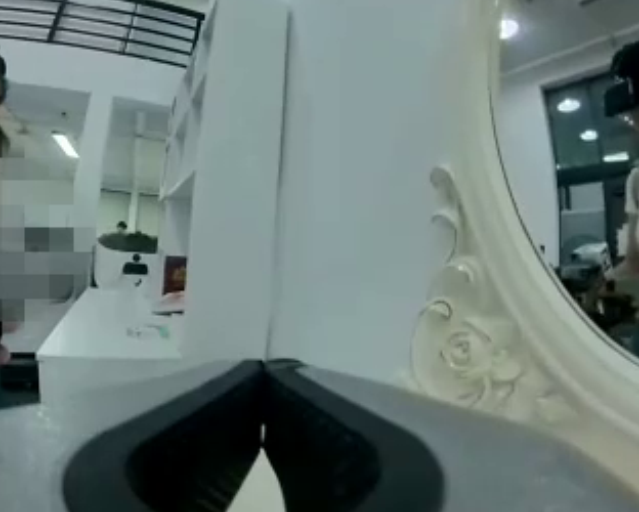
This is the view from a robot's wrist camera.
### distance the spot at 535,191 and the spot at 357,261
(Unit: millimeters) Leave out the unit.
333

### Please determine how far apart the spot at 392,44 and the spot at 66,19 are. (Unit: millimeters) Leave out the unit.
3656

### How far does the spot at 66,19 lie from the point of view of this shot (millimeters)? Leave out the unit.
1931

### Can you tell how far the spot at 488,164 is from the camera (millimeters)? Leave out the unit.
342

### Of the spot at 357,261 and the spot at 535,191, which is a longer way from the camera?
spot at 357,261

